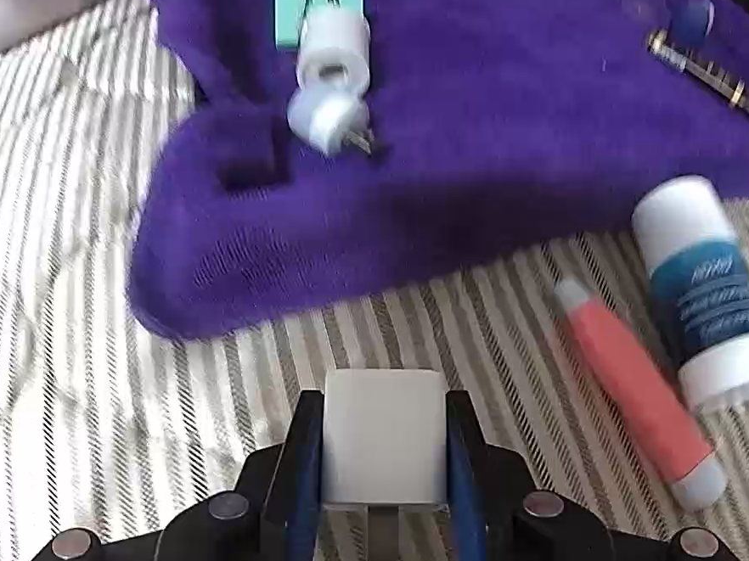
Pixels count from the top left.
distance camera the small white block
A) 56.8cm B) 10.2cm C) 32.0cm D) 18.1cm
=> B
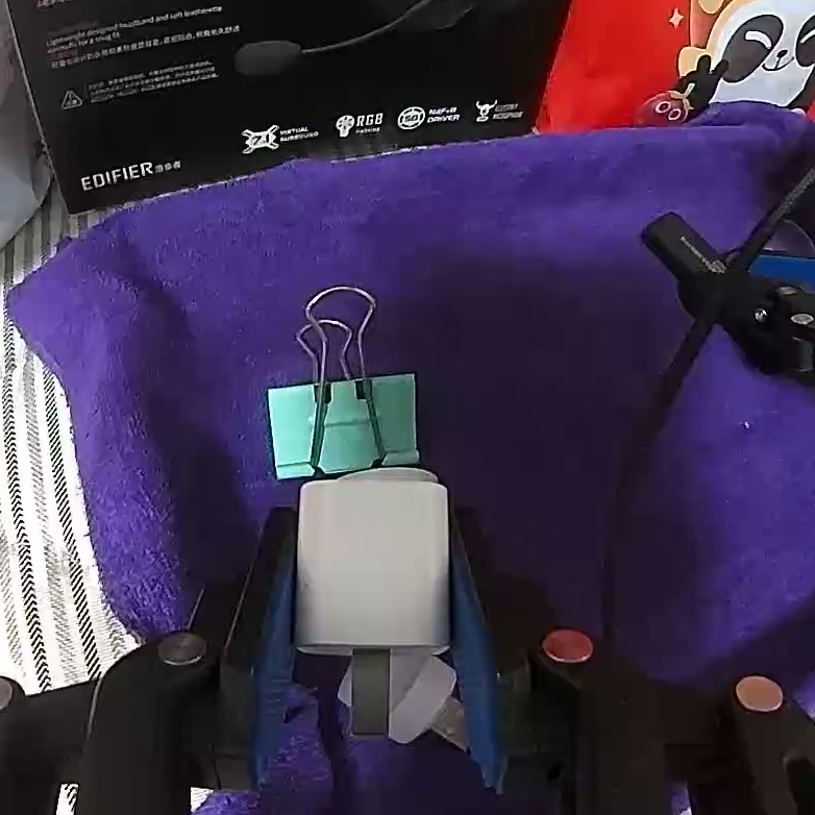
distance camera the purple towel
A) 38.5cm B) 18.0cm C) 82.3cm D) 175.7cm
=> B
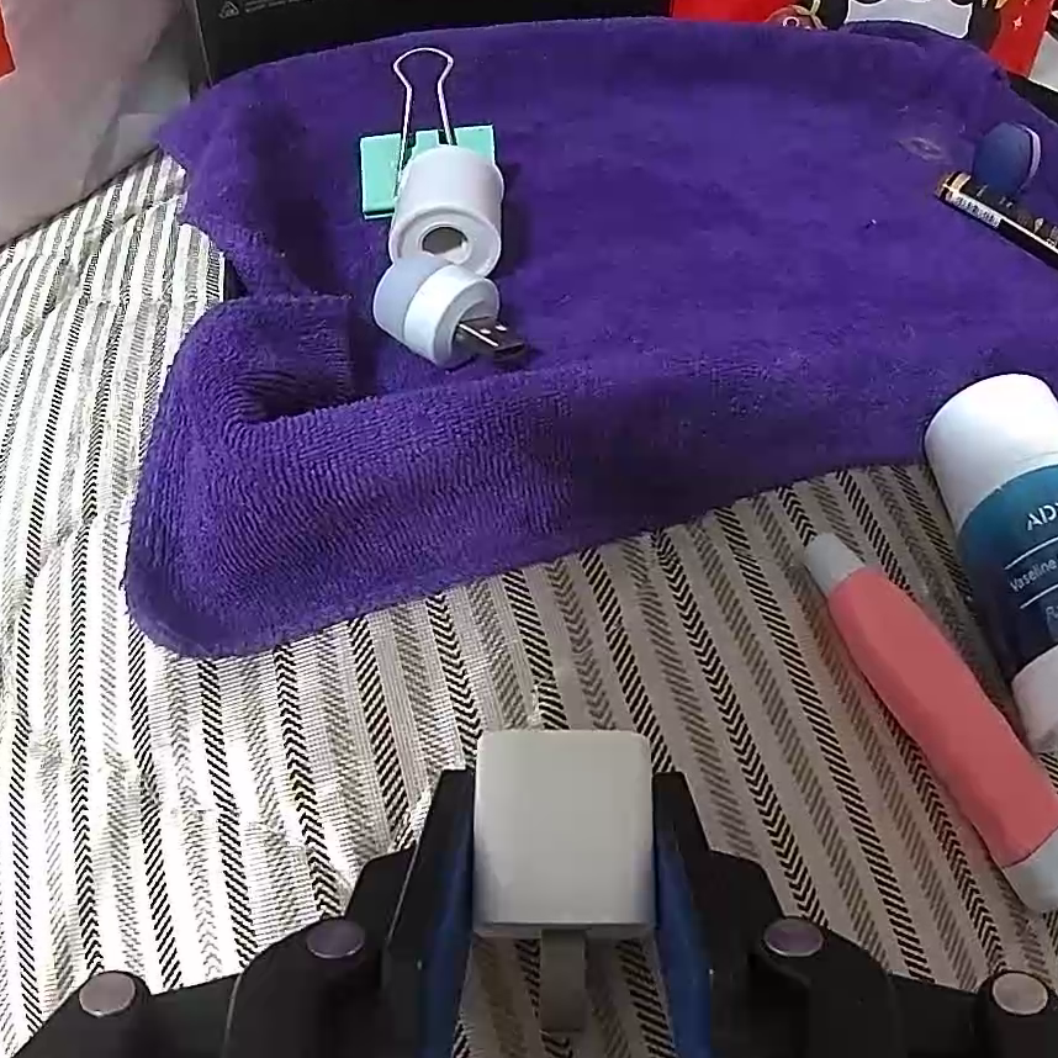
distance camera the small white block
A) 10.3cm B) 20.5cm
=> A
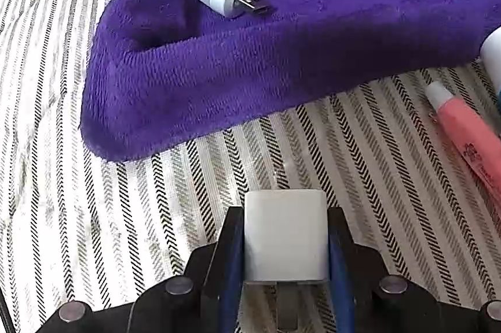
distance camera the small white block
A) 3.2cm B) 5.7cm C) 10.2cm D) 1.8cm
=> C
